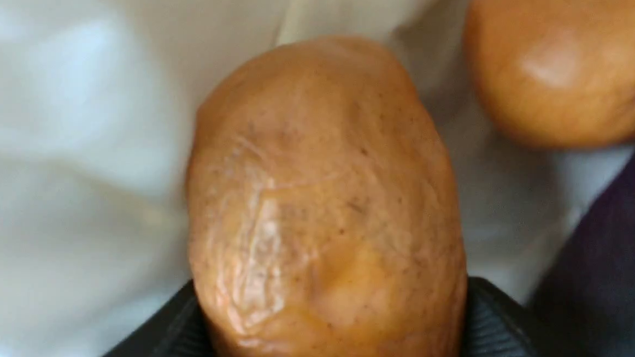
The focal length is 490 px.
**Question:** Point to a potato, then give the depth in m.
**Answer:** (320, 173), 0.082 m

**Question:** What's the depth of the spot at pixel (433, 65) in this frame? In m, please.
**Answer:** Around 0.137 m.

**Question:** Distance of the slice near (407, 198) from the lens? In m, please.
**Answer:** Slice not found.

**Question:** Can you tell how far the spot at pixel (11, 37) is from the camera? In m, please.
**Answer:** Around 0.124 m.

